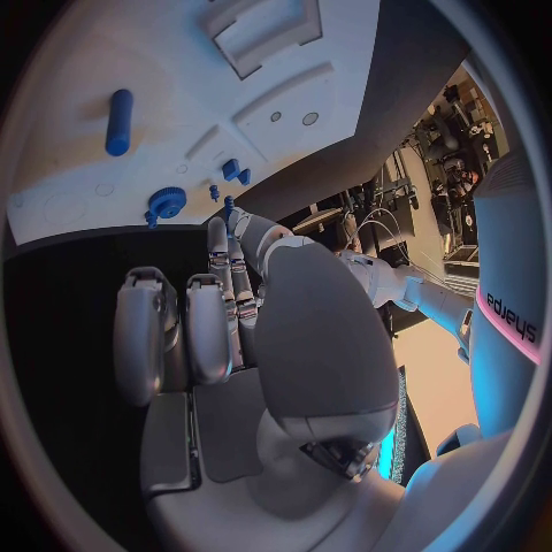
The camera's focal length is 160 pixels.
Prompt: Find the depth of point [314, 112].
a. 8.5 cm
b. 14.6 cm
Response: b.

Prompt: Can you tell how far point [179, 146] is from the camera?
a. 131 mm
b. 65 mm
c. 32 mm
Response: a.

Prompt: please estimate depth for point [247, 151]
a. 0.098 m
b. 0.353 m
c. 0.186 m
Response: c.

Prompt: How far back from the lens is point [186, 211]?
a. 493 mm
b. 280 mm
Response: b.

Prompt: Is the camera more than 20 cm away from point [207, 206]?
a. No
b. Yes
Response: b.

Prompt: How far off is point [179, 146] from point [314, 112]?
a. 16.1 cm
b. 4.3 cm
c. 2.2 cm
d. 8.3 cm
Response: a.

